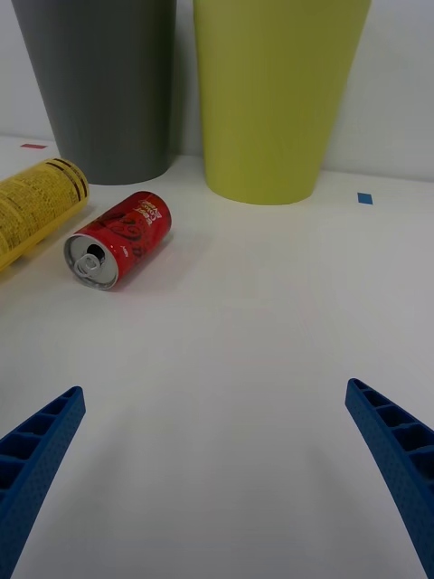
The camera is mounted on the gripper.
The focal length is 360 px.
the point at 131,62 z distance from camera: 0.412 metres.
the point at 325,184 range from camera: 0.534 metres.
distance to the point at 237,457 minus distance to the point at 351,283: -0.136 metres.
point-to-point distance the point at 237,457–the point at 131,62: 0.434 metres.
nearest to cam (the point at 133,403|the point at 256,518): The point at 256,518.
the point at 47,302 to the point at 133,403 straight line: 0.130 metres.
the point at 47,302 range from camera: 0.292 metres.
